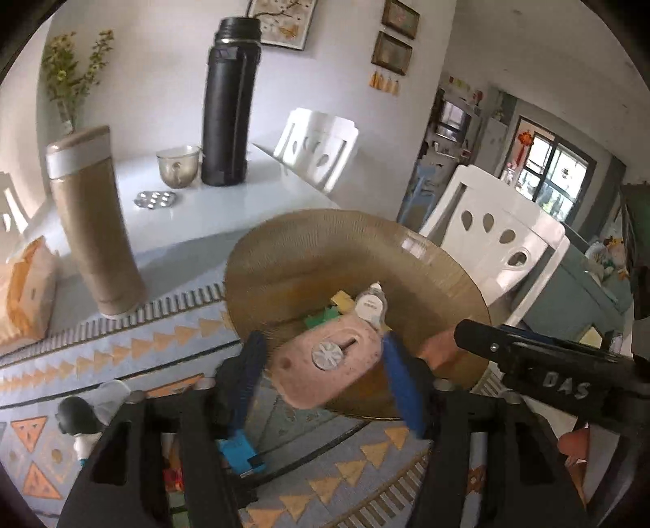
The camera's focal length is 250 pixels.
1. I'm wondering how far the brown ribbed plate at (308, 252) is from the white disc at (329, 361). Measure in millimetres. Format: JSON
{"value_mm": 217}
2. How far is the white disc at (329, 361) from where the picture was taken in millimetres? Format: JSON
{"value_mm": 111}
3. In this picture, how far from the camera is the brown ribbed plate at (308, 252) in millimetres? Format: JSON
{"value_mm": 317}
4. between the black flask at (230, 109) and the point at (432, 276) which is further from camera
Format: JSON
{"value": "black flask at (230, 109)"}
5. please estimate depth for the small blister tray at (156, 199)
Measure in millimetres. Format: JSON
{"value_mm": 410}
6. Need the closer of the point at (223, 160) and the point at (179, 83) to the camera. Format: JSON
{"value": "point at (223, 160)"}
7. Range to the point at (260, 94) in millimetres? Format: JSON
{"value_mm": 770}
